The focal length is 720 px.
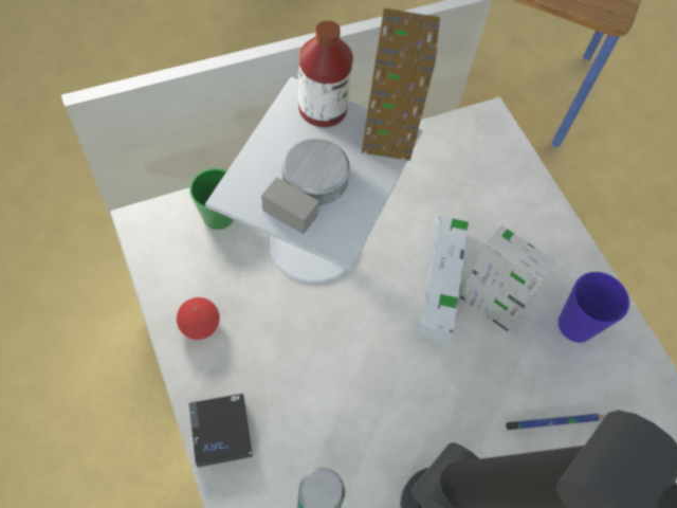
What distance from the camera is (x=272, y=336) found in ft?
3.422

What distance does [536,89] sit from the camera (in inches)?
85.84

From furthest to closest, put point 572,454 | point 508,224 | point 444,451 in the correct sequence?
point 508,224
point 444,451
point 572,454

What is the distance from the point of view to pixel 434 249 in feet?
3.563

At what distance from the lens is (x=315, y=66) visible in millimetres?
879

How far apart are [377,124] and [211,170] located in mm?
305

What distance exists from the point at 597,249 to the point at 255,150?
0.577 metres

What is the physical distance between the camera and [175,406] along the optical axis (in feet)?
3.233

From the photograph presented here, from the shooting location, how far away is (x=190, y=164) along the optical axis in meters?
1.295

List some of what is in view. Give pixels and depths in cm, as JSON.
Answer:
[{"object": "can", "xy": [316, 169], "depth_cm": 89.3}, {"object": "box", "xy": [220, 430], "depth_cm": 94.7}, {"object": "block", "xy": [290, 205], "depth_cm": 86.6}]

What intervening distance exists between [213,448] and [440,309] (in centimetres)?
36.8

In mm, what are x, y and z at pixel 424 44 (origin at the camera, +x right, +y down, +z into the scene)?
(96, -233, 800)

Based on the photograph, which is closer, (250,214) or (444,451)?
(444,451)

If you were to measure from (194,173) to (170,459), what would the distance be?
26.18 inches

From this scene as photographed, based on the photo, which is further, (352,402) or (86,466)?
(86,466)

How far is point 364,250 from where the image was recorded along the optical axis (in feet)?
3.677

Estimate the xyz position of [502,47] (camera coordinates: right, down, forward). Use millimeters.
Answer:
(518, -651, 2256)

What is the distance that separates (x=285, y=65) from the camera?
1171mm
